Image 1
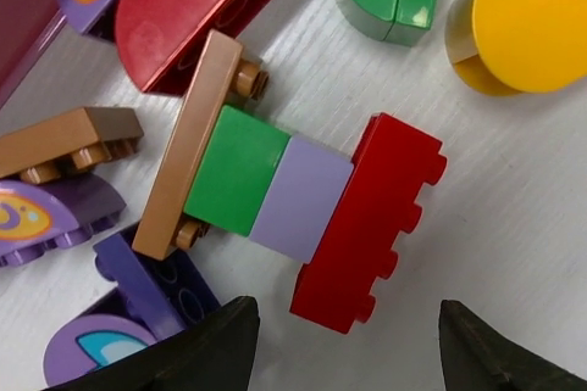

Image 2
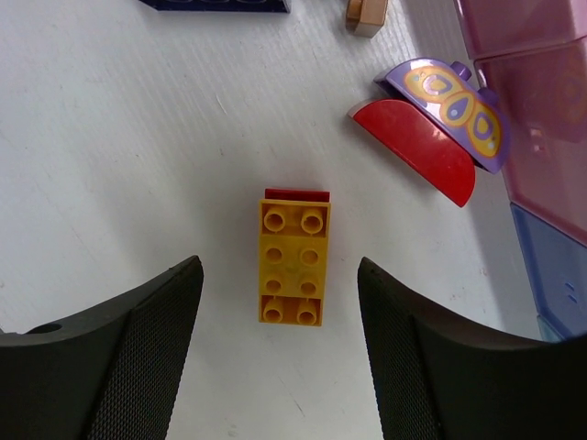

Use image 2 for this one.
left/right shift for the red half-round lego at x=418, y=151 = Right by 2.3 inches.
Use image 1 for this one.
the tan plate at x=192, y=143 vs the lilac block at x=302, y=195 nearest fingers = The lilac block.
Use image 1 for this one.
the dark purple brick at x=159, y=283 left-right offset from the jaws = Left by 2.2 inches.
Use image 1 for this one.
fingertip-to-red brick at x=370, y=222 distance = 1.2 inches.
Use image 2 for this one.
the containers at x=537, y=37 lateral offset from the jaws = Right by 3.3 inches.
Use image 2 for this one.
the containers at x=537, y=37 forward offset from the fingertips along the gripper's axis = 1.5 inches.
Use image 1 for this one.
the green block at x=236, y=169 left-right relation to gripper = Left.
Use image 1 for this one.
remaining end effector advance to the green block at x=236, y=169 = 0.8 inches.
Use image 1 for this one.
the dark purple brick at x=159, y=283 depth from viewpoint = 5.6 inches.
